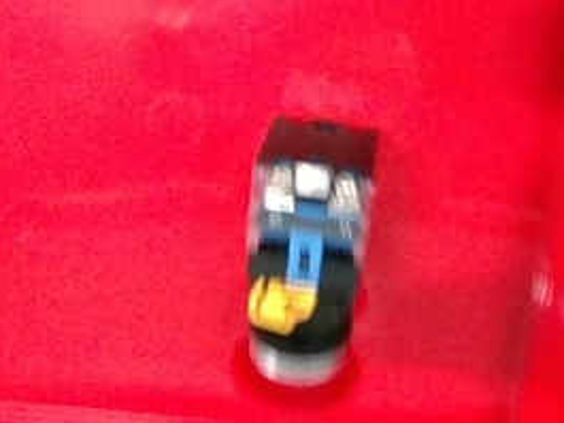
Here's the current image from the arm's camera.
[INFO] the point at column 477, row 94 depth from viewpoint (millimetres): 213
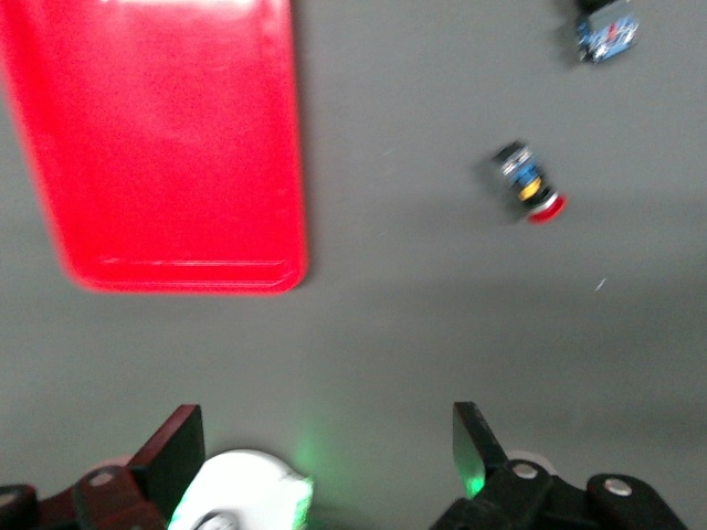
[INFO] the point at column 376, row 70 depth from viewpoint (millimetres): 397
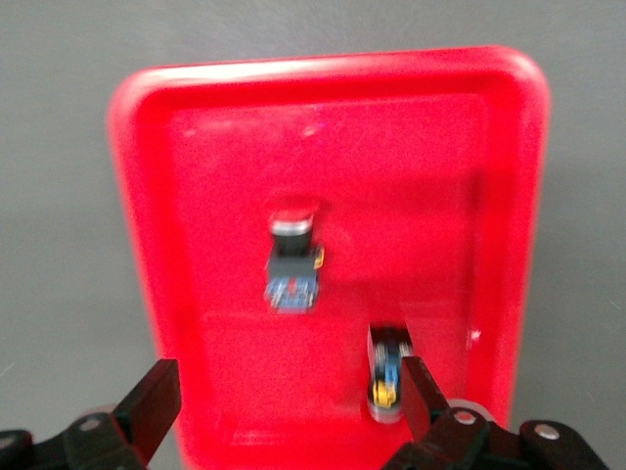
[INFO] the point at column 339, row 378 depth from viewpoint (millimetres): 319
